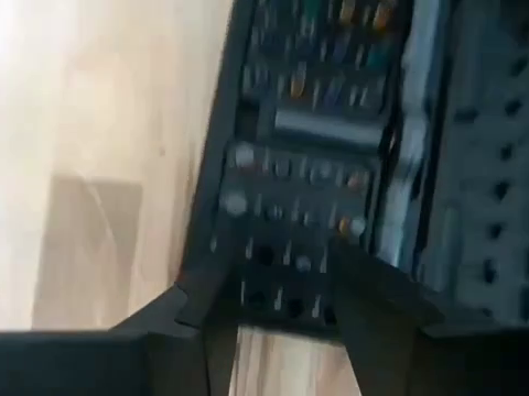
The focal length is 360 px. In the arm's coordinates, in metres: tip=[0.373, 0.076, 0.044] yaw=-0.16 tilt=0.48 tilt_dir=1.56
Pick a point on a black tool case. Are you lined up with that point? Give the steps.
Black tool case: pixel (406, 136)
Going straight down, the gripper lands at: (284, 254)
Error right in the picture ≈ 0.052 m
Error up in the picture ≈ 0.049 m
Picture right, in the arm's axes = (cos(yaw), sin(yaw)) = (cos(-0.16), sin(-0.16)) = (0.987, -0.159)
Picture up, in the arm's axes = (-sin(yaw), cos(yaw)) = (0.159, 0.987)
Move = error right * picture right + error up * picture up = 0.052 * (0.987, -0.159) + 0.049 * (0.159, 0.987) = (0.059, 0.040) m
New position = tip + move = (0.373, 0.076) + (0.059, 0.040) = (0.432, 0.116) m
Distance to move = sqrt(0.059^2 + 0.040^2) = 0.071 m
Lined up (within 0.02 m)? 0.071 >= 0.02, so no
